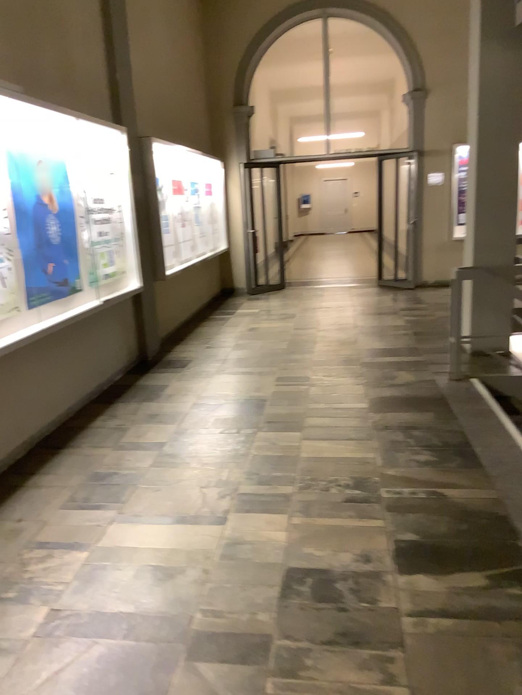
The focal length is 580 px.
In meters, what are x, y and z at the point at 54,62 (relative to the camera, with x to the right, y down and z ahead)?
(-1.53, -2.07, 4.31)

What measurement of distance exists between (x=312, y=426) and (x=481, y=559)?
5.39 feet

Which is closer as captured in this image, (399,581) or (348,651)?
(348,651)

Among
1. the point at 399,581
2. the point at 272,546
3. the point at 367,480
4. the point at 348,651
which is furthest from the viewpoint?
the point at 367,480

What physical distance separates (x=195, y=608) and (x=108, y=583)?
1.35 feet

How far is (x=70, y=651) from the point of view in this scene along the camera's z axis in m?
2.01

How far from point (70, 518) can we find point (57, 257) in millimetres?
2052

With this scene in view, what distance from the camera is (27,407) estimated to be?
3814 millimetres

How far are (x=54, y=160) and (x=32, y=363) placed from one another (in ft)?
4.83

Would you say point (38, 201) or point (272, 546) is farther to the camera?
point (38, 201)

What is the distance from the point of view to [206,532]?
270cm

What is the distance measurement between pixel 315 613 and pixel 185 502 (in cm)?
105

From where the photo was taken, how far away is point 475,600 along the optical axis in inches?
85.3

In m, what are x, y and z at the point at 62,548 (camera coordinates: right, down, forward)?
(-0.90, 0.95, 2.63)

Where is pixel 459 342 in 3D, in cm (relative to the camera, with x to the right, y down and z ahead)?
(171, 2, 495)

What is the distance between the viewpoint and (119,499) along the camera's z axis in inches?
120

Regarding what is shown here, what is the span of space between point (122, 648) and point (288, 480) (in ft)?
4.43

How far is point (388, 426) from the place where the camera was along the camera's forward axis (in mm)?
3846

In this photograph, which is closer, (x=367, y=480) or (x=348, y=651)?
(x=348, y=651)

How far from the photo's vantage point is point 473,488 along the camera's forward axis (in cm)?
299

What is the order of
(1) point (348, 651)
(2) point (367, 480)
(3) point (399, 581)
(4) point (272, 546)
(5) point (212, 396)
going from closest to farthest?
1. (1) point (348, 651)
2. (3) point (399, 581)
3. (4) point (272, 546)
4. (2) point (367, 480)
5. (5) point (212, 396)

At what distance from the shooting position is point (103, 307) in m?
4.91

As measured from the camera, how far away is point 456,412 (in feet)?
13.2
